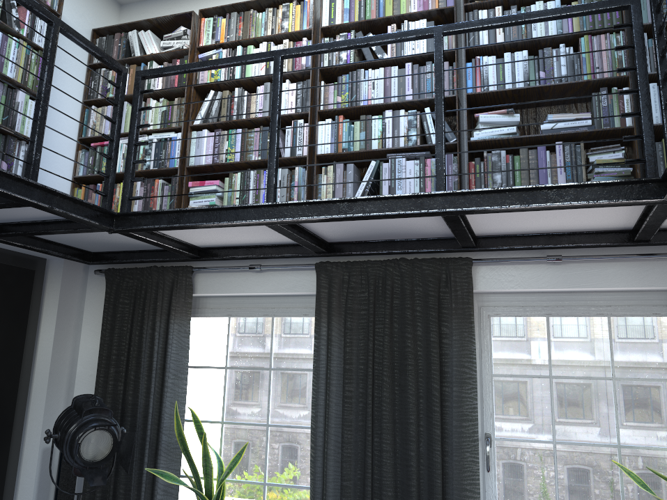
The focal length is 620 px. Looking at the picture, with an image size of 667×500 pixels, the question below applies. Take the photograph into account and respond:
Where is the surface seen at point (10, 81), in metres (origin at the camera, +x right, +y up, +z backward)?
(-1.82, 0.96, -3.45)

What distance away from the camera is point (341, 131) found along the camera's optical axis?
371 cm

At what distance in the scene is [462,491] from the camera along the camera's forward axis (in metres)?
3.25

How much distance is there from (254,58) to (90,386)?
8.23ft

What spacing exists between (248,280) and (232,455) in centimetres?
111

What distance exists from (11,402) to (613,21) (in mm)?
4209

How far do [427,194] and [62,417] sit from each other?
2.29 metres

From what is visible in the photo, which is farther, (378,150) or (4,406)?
(4,406)

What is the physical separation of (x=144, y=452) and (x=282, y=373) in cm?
98

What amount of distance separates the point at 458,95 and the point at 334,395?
1.86 meters

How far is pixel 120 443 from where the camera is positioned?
328 centimetres

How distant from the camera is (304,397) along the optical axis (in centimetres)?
389

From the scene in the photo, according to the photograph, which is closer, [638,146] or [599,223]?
[599,223]

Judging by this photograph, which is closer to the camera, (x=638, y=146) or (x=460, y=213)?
(x=460, y=213)

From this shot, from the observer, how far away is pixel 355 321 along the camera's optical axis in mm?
3620

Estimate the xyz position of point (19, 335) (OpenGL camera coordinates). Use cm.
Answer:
(-201, -54, -397)

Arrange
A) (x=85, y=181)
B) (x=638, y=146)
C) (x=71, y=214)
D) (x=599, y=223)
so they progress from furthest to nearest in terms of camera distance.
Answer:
1. (x=85, y=181)
2. (x=638, y=146)
3. (x=599, y=223)
4. (x=71, y=214)

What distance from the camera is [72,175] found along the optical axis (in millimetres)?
4287

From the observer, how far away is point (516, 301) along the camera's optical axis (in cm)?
357

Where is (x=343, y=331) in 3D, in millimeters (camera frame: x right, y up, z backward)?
(61, -479, -3650)

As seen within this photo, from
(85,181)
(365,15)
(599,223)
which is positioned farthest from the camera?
(85,181)

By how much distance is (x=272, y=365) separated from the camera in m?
3.98

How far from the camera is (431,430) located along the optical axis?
334cm
